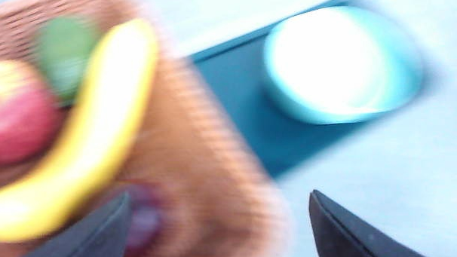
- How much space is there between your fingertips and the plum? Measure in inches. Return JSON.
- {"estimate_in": 4}
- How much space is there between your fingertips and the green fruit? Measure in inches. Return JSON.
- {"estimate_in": 8}
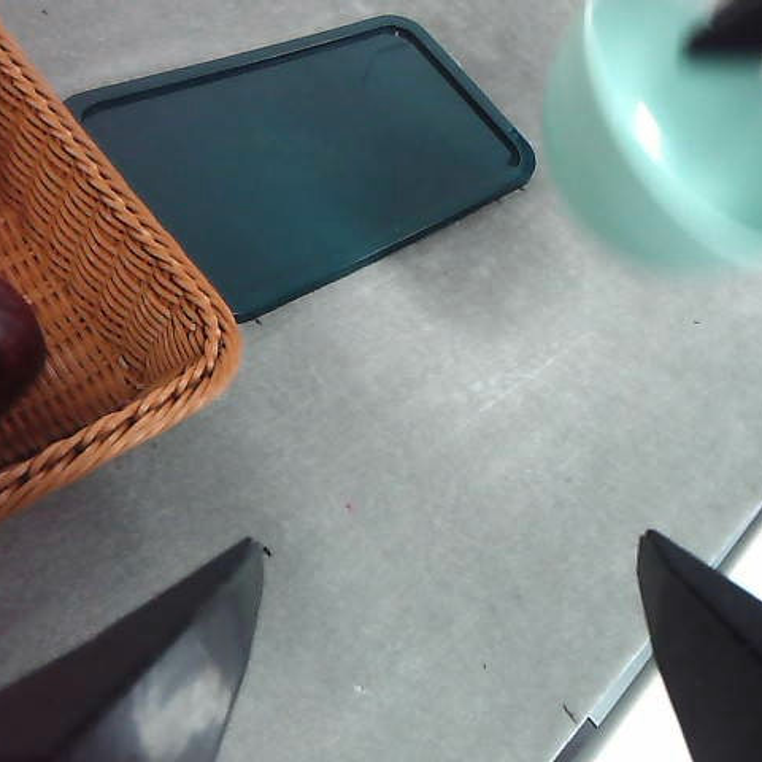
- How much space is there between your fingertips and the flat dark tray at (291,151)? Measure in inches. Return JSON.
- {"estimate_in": 15}
